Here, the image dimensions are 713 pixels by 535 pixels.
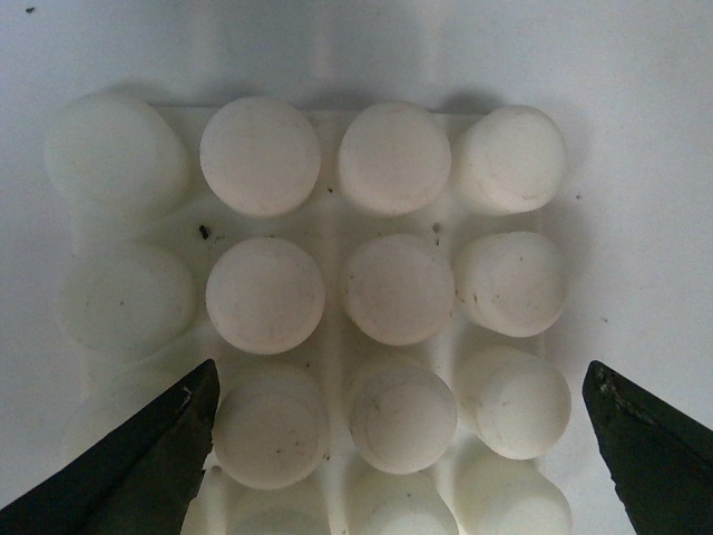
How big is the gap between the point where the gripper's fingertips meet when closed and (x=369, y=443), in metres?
0.02

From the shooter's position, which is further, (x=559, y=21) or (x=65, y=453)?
(x=559, y=21)

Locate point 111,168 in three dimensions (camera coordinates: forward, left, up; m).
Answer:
(0.096, 0.054, 0.023)

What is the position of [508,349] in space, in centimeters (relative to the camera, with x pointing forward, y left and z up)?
(12.0, -4.1, -2.1)

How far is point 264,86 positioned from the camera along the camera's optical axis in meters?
0.11

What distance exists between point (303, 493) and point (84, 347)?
62 mm

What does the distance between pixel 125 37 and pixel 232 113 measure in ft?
0.13

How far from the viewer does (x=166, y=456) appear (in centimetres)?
7.8

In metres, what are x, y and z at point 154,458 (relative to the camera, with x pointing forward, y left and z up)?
(0.075, 0.035, -0.032)

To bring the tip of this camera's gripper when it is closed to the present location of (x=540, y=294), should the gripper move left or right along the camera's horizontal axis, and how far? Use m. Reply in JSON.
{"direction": "right", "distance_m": 0.038}

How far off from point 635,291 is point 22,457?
180 millimetres

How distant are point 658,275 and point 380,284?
100 millimetres

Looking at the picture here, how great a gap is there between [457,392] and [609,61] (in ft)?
0.36

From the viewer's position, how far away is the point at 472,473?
121 millimetres

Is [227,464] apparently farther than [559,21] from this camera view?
No

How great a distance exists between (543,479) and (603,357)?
0.05 m

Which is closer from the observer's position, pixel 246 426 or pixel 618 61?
pixel 246 426

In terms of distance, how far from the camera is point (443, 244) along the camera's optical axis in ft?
0.40

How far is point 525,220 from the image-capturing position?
127 millimetres

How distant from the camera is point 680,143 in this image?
14.0 cm

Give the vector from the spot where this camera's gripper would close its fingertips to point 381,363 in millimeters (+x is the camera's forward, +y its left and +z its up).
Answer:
(12, 2, 0)

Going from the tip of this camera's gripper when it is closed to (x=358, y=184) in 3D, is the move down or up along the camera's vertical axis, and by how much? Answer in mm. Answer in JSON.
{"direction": "up", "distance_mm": 43}

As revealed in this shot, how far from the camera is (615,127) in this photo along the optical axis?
0.445 ft

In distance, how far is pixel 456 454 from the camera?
12.3 cm

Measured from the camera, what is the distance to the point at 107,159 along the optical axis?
9.6cm
